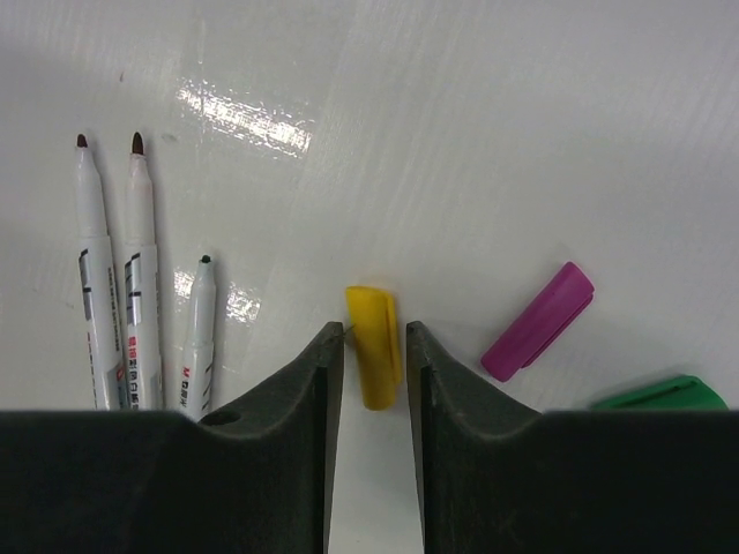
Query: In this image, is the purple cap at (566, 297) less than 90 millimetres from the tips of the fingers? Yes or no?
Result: yes
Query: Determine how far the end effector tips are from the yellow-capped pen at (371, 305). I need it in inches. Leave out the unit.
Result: 0.5
